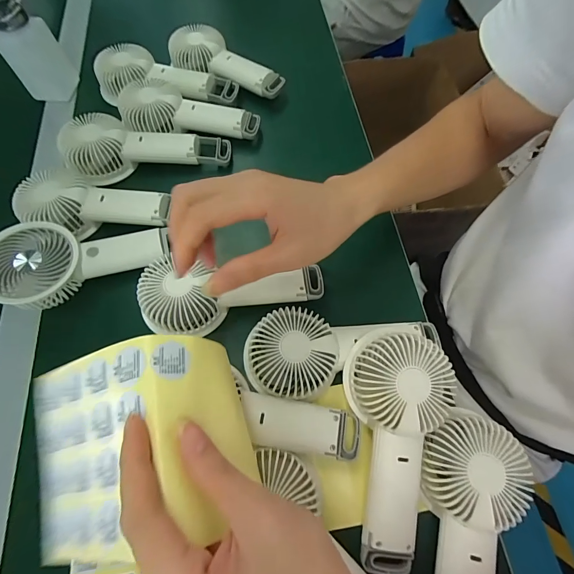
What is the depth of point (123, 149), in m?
0.391
